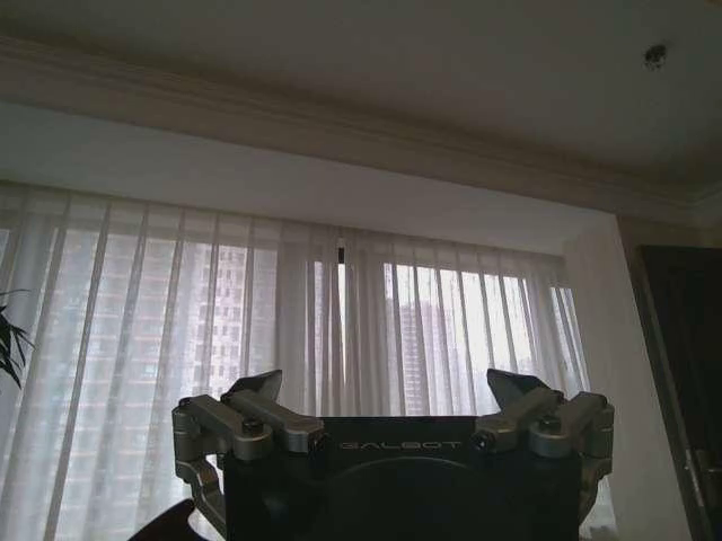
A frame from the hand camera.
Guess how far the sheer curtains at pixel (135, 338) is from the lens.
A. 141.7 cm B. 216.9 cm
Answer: B.
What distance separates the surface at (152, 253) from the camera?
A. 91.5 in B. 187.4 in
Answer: A.
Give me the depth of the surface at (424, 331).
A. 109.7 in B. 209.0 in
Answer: A.
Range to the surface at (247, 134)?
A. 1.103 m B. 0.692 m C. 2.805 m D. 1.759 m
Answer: D.
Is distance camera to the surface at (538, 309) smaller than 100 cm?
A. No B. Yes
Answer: A.
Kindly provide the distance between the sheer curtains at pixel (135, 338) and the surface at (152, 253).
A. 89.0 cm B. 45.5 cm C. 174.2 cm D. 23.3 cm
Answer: B.
